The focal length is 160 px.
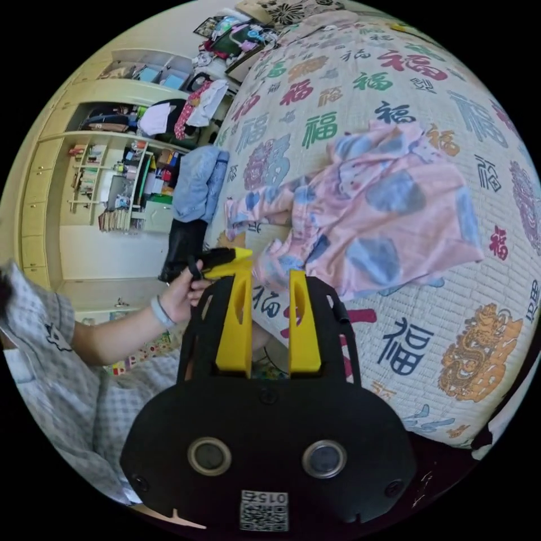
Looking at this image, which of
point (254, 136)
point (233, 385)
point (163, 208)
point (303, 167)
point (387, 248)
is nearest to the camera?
point (233, 385)

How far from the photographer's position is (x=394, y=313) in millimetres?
177

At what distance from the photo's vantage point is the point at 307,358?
0.206ft

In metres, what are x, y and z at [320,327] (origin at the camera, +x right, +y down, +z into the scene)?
(0.024, 0.026, 0.076)

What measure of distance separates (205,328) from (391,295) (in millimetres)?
224

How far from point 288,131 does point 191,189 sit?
0.335 m

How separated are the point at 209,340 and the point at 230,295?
0.101ft

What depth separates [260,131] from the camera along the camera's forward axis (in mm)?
352

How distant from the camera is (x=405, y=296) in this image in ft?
0.550

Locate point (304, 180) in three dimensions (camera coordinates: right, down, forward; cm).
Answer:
(5.3, -16.1, 24.1)

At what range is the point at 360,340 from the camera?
205mm

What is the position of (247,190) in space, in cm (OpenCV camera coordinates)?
(-6.8, -22.5, 38.8)

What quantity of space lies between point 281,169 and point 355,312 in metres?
0.317

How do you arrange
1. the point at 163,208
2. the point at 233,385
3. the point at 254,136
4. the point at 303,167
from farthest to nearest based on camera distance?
the point at 163,208 > the point at 254,136 > the point at 303,167 > the point at 233,385

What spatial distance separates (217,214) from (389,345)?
0.565 meters

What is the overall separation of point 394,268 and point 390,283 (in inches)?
0.76

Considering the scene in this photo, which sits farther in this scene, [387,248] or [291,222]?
[291,222]

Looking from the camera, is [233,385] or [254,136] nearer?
[233,385]

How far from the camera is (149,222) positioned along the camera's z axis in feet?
4.954

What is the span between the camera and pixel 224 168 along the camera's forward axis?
0.460 metres

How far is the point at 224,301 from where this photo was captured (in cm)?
8.9

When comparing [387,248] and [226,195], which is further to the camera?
[226,195]

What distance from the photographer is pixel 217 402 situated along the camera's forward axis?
4.2cm
